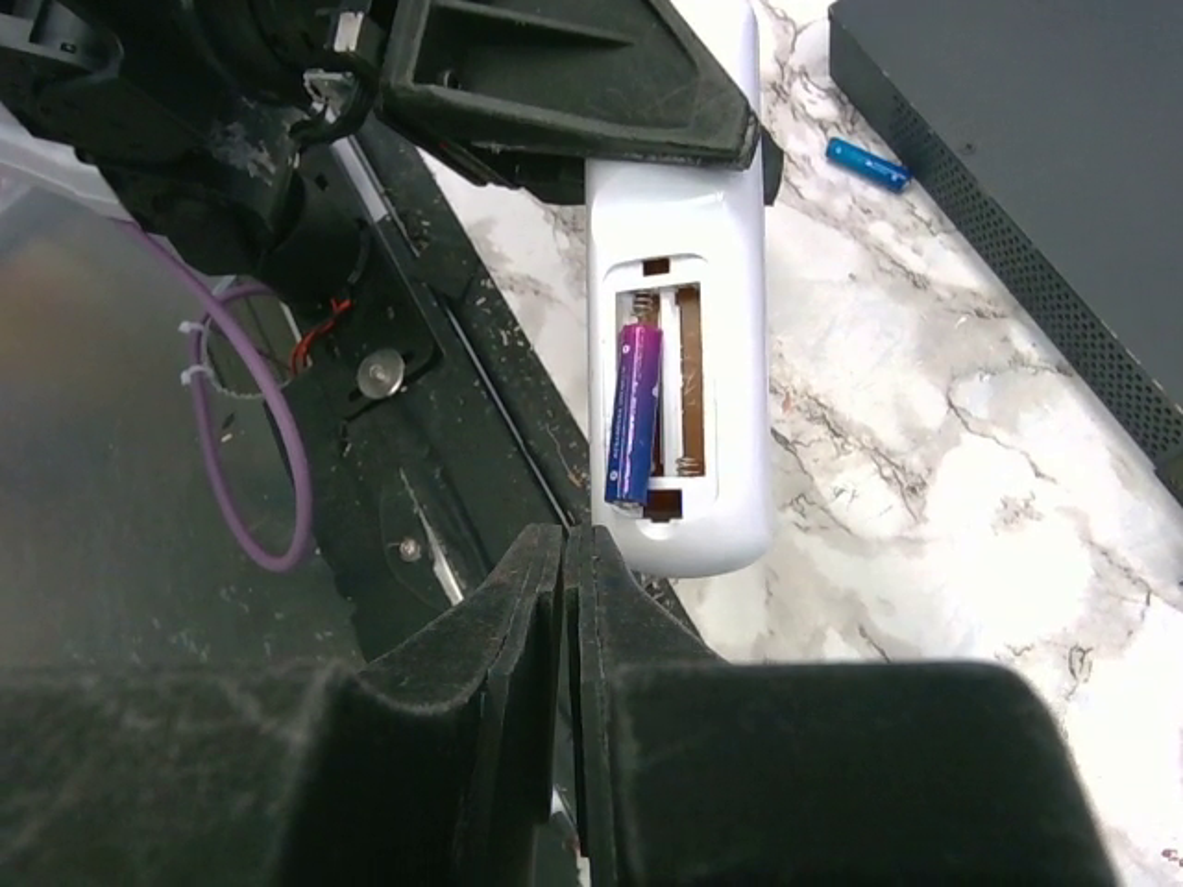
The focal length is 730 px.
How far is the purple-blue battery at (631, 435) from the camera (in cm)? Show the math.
True span ≈ 4.2 cm
Endpoints: (625, 503), (643, 326)
Apparent span = √((643 − 625)² + (503 − 326)²) = 178 px
Distance from the camera = focal length × true span ÷ apparent span = 730 × 4.2 ÷ 178 = 17.2 cm
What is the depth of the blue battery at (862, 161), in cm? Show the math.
True span ≈ 4.2 cm
Endpoints: (829, 145), (906, 183)
Apparent span = √((906 − 829)² + (183 − 145)²) = 86 px
Distance from the camera = focal length × true span ÷ apparent span = 730 × 4.2 ÷ 86 = 35.7 cm
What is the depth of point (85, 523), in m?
0.456
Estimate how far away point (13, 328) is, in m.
0.526
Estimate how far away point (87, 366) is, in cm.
49.0
